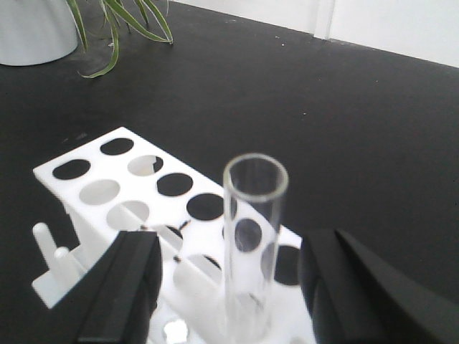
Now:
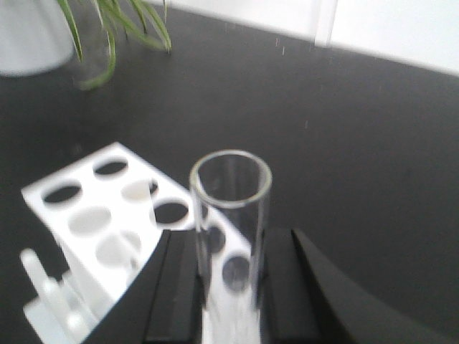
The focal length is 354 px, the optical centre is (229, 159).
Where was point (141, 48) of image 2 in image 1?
[143, 40]
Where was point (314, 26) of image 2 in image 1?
[313, 19]
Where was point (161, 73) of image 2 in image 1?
[162, 64]
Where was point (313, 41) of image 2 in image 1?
[312, 32]
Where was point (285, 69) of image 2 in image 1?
[284, 61]
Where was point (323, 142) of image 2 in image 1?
[321, 129]
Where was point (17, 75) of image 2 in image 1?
[22, 66]
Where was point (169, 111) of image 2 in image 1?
[171, 100]
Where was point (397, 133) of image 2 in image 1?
[393, 121]
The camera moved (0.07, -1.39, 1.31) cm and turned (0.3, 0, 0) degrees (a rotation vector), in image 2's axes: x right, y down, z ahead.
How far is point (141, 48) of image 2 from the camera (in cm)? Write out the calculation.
In image 1: (143, 40)
Lens distortion: small
Corrected for the turn = (143, 40) rotated by (-0.3, 0, 0) degrees = (143, 42)
Disparity in y = 42 - 48 = -6 px, too small to triangulate
Depth by eye: about 66.9 cm
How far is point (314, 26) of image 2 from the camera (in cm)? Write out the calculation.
In image 1: (313, 19)
Lens distortion: small
Corrected for the turn = (313, 19) rotated by (-0.3, 0, 0) degrees = (313, 21)
Disparity in y = 21 - 26 = -5 px, too small to triangulate
Depth by eye: about 67.8 cm
